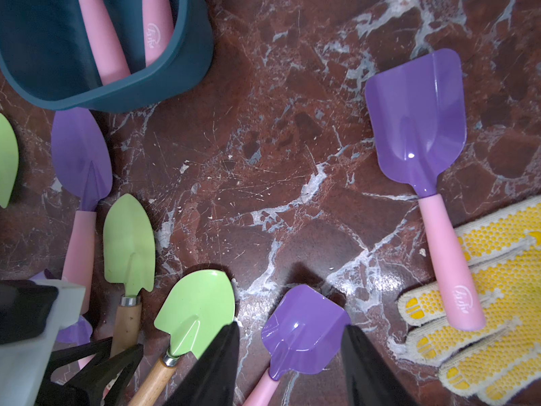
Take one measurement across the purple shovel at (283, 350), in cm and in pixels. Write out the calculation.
Actual size ≈ 6.5 cm
Edges: (261, 335), (316, 373)
Apparent size = √((316 − 261)² + (373 − 335)²) = 67 px
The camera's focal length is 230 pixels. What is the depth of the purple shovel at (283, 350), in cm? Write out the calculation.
Depth = focal length × actual size ÷ apparent size = 230 × 6.5 ÷ 67 = 22.3 cm
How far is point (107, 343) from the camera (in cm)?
24.4
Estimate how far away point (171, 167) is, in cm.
23.6
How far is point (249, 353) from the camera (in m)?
0.250
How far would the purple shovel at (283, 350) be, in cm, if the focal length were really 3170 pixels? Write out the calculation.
Depth = focal length × actual size ÷ apparent size = 3170 × 6.5 ÷ 67 = 307.5 cm
